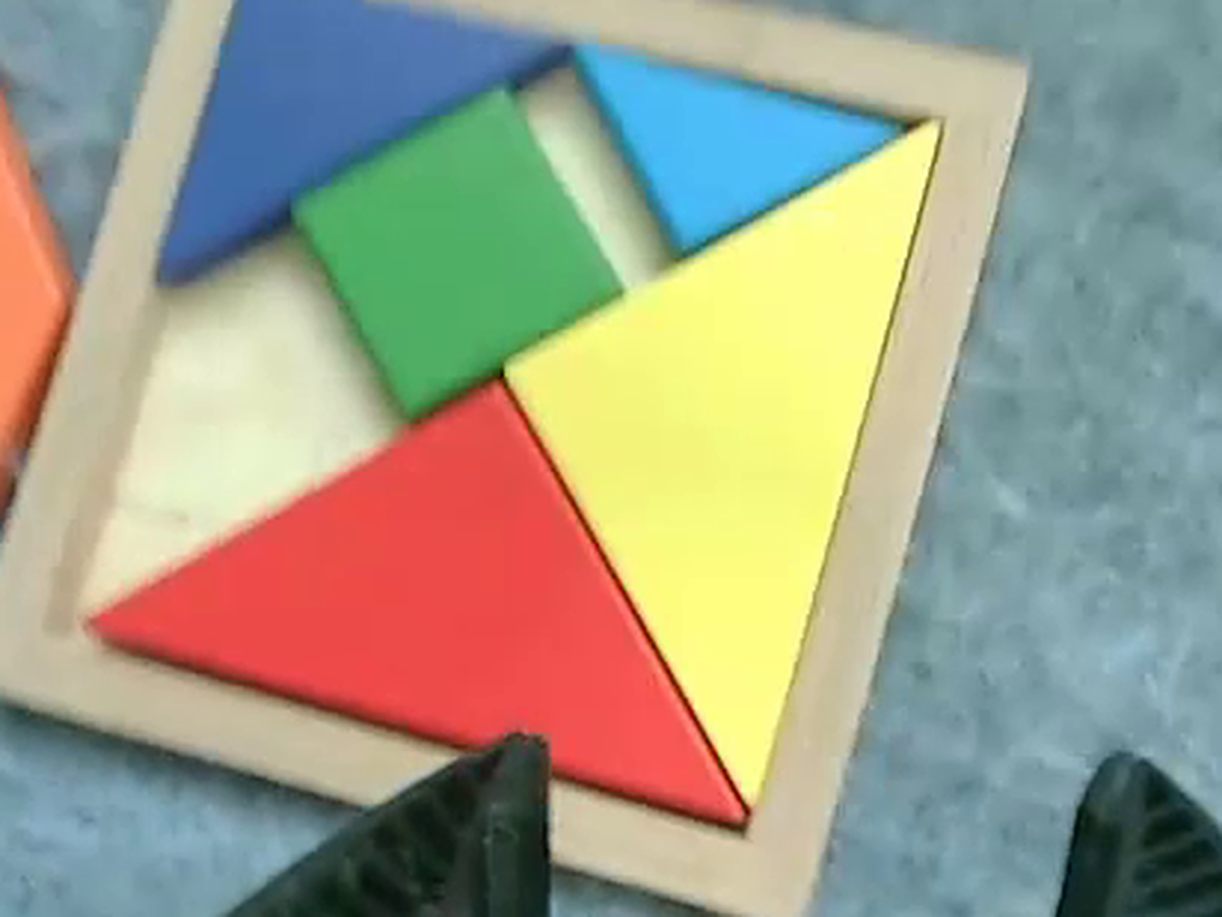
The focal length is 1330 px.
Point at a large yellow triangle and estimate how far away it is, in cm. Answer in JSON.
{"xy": [748, 443], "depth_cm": 18.0}
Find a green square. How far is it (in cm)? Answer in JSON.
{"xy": [458, 250], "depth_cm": 18.5}
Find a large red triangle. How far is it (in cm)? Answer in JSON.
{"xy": [437, 612], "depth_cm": 18.1}
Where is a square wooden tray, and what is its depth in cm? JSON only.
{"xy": [882, 523], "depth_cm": 17.8}
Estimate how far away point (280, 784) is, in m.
0.190
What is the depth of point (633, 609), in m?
0.180
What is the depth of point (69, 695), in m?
0.187
